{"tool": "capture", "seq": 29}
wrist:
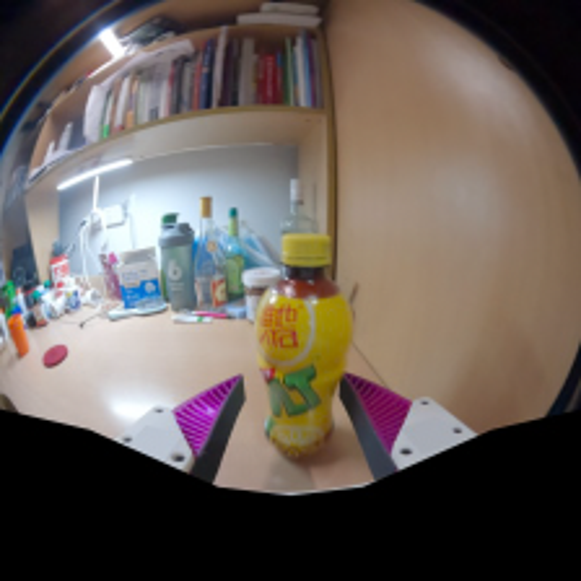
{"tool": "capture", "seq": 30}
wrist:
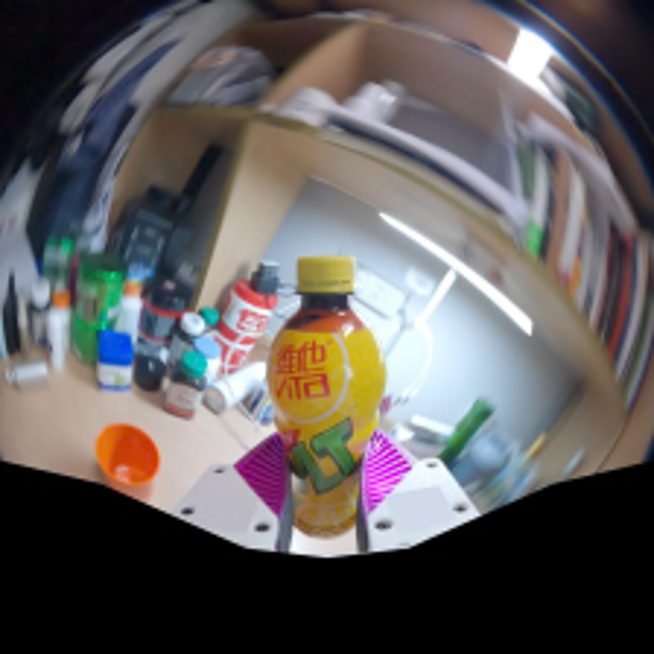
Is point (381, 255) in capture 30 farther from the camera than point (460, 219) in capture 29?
Yes
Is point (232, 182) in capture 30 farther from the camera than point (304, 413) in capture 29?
Yes
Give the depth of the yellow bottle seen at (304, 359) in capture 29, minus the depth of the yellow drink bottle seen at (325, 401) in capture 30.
3.1 cm
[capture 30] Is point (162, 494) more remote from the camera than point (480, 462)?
No
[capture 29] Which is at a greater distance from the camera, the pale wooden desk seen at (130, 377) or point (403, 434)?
The pale wooden desk seen at (130, 377)
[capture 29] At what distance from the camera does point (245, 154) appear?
68.2 cm
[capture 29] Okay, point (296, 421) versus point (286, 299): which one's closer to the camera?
Point (286, 299)
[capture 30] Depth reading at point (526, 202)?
24.4 cm
